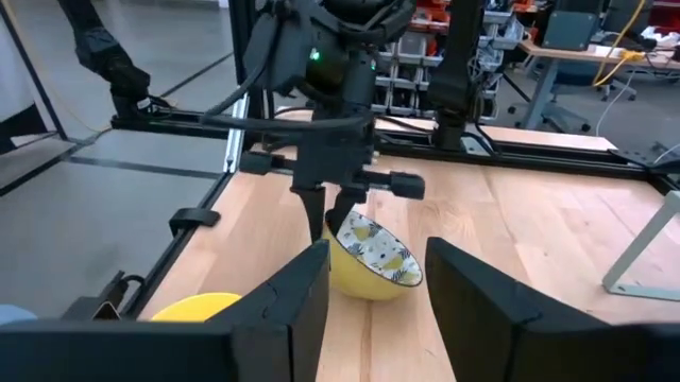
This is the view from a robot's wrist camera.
**Question:** In the wrist cam view, is the yellow bowl at (367, 281) up or down from where the gripper points, and by how much, in millimetres?
**Answer:** Down 142 mm

**Question:** how far away is the yellow bowl at (367, 281) from the camera in this shot
(in millimetres)
**Answer:** Around 334 mm

